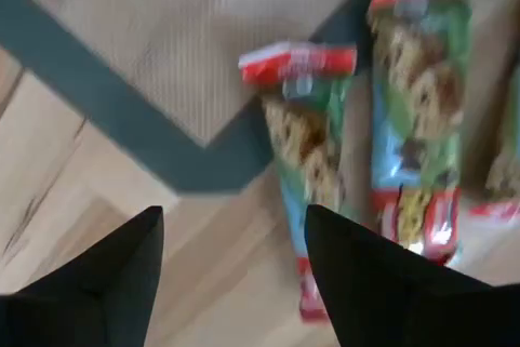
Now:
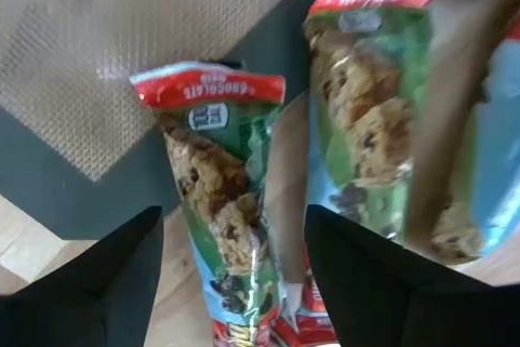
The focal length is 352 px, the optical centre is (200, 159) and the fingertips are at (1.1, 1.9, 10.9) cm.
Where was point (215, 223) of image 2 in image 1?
[304, 167]
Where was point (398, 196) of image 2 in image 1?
[453, 142]
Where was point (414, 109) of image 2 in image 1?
[461, 72]
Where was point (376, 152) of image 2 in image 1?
[431, 107]
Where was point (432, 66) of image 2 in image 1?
[474, 39]
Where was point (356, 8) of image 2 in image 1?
out of view
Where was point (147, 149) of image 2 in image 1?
[246, 118]
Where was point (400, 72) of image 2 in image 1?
[446, 44]
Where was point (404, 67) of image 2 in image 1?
[450, 39]
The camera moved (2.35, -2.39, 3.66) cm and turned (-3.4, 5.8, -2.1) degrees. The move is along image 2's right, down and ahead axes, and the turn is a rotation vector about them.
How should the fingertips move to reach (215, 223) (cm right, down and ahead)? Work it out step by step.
Same point in image 1: (304, 167)
Lens distortion: small
Corrected for the turn = (304, 167) rotated by (3.4, -5.8, 2.1) degrees = (266, 149)
Shift in y = 149 - 223 = -74 px
Pixels from centre = 149 - 159 = -10 px
Depth = (focal length * move down - pixels from centre * move ahead) / shift = (352 * (-2.39) - (-10) * 3.66) / (-74) = (-841.28 - (-36.6)) / (-74) = -804.68 / (-74) = 10.9 cm
Right of the camera = (x - centre x) * depth / focal length = (215 - 200) * 10.9 / 352 = 0.5 cm
Down from the camera = (y - centre y) * depth / focal length = (223 - 159) * 10.9 / 352 = 2.0 cm
From the fingertips = (right, down, depth) - fingertips = (0.5, 2.0, 10.9) - (1.1, 1.9, 10.9) = (-0.6, 0.1, 0.0) cm
Between the fingers? yes
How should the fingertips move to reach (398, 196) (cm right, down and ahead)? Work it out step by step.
Same point in image 1: (453, 142)
Lens distortion: small
Corrected for the turn = (453, 142) rotated by (3.4, -5.8, 2.1) degrees = (404, 131)
Shift in y = 131 - 196 = -65 px
Pixels from centre = 131 - 159 = -28 px
Depth = (focal length * move down - pixels from centre * move ahead) / shift = (352 * (-2.39) - (-28) * 3.66) / (-65) = (-841.28 - (-102.48)) / (-65) = -738.8 / (-65) = 11.4 cm
Right of the camera = (x - centre x) * depth / focal length = (398 - 200) * 11.4 / 352 = 6.4 cm
Down from the camera = (y - centre y) * depth / focal length = (196 - 159) * 11.4 / 352 = 1.2 cm
From the fingertips = (right, down, depth) - fingertips = (6.4, 1.2, 11.4) - (1.1, 1.9, 10.9) = (5.3, -0.7, 0.5) cm
Between the fingers? no
